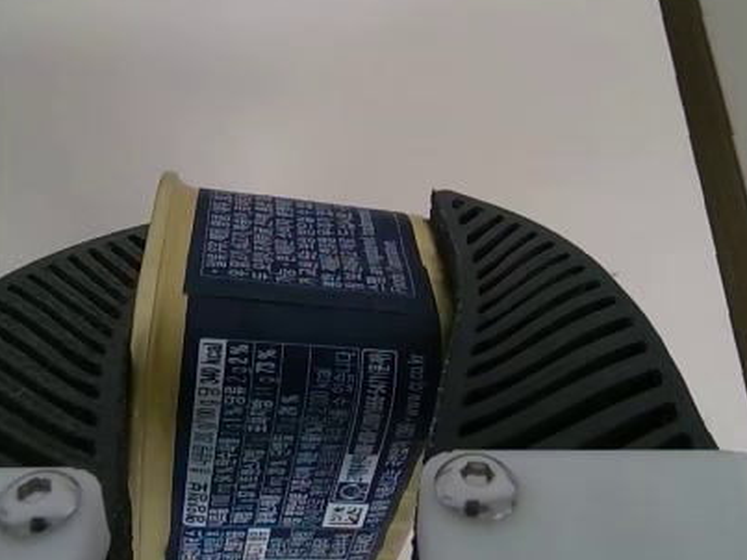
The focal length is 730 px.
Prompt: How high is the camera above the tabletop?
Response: about 0.265 meters

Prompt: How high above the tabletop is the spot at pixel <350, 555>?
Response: about 0.147 meters

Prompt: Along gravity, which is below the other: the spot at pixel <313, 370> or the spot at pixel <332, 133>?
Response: the spot at pixel <332, 133>

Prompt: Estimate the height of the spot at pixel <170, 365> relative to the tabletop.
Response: about 0.167 meters

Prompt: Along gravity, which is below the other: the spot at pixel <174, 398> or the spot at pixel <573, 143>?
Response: the spot at pixel <573, 143>

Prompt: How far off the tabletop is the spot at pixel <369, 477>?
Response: about 0.159 meters

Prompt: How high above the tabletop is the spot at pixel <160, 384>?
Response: about 0.165 meters

